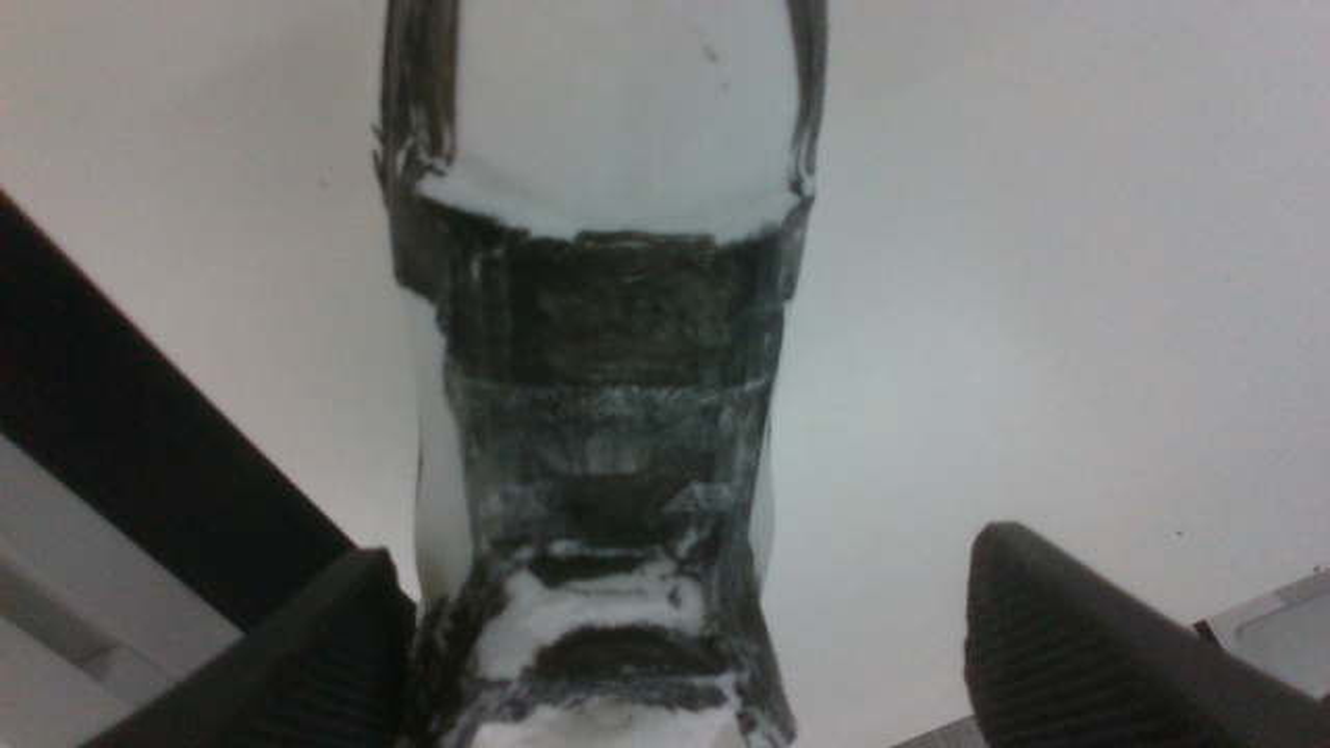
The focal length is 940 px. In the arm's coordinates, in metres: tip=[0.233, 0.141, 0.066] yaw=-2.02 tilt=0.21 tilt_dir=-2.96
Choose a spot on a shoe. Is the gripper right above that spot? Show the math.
Shoe: pixel (593, 356)
Going straight down, the gripper lands at: (642, 379)
Offset right in the picture ≈ -0.010 m
Offset up in the picture ≈ 0.044 m
Picture right, in the arm's axes = (cos(yaw), sin(yaw)) = (cos(-2.02), sin(-2.02)) = (-0.434, -0.901)
Picture up, in the arm's axes = (-sin(yaw), cos(yaw)) = (0.901, -0.434)
Move = offset right × picture right + offset up × picture up = -0.010 × (-0.434, -0.901) + 0.044 × (0.901, -0.434) = (0.044, -0.010) m
Goal = tip + move = (0.233, 0.141) + (0.044, -0.010) = (0.277, 0.131) m
Distance to move = √(0.044² + (-0.010)²) = 0.045 m
Lined up (within 0.02 m)? 0.045 ≥ 0.02, so no
